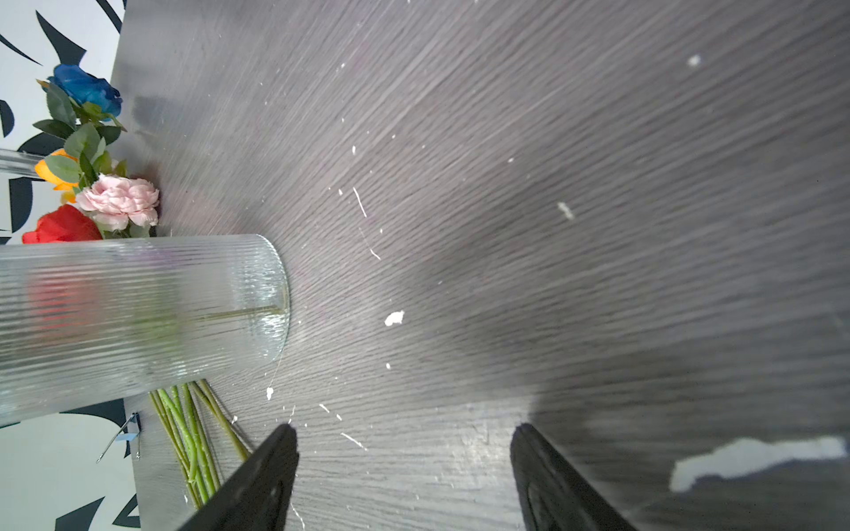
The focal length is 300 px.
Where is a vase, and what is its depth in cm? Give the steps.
Pixel: (116, 317)
Edge pixels: (138, 239), (146, 392)
Span in the image = sqrt((146 - 138)^2 + (392 - 239)^2) = 153 px
Physical span ≈ 7.5 cm
Depth = focal length * physical span / span in the image = 300 * 7.5 / 153 = 14.7 cm
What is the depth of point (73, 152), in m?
0.364
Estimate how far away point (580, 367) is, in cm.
9.2
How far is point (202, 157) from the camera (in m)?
0.268
